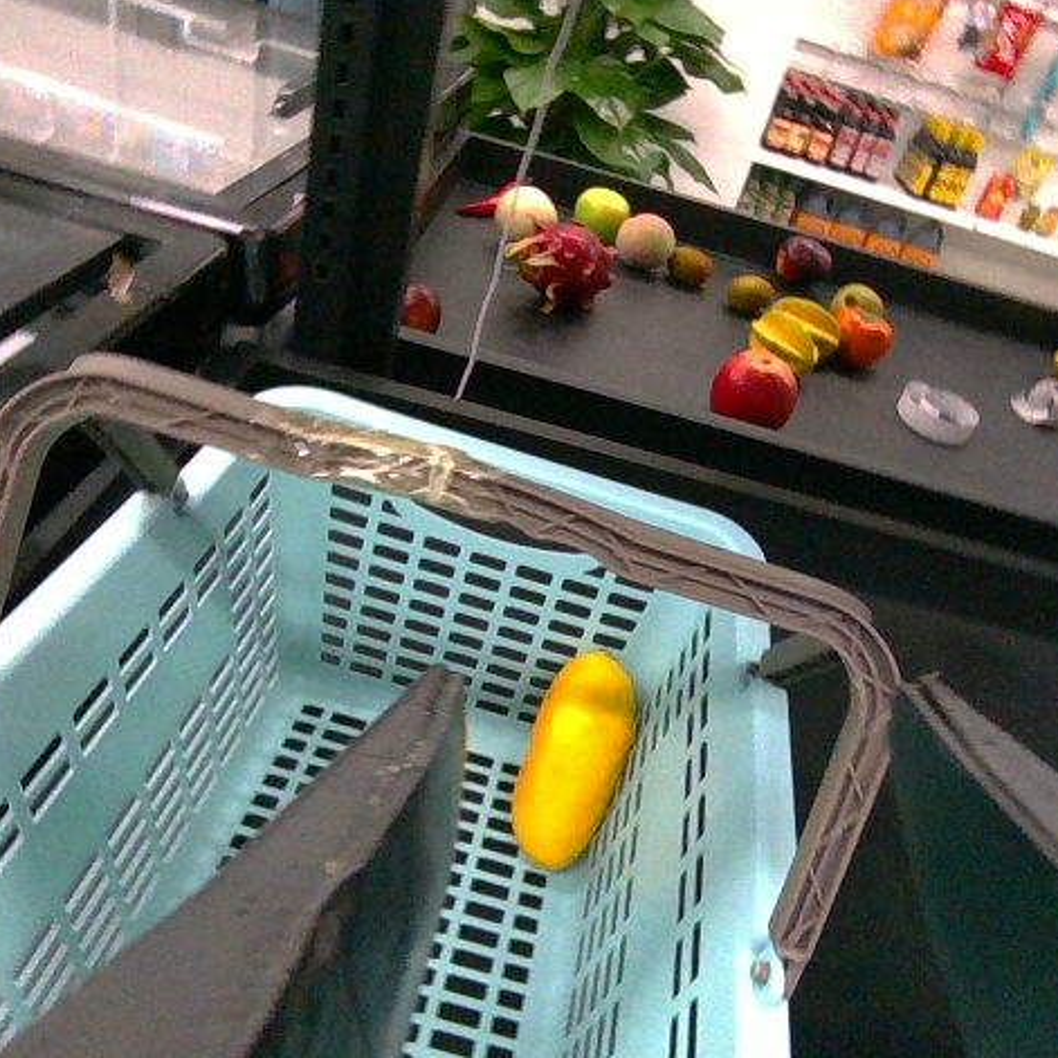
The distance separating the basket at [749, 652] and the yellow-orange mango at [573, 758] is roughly 12.6 centimetres.
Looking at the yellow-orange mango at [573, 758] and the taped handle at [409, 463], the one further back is the yellow-orange mango.
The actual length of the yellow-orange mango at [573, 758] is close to 12.5 centimetres.
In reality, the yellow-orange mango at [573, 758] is 5.5 centimetres wide.
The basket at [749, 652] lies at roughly 42.3 centimetres from the camera.
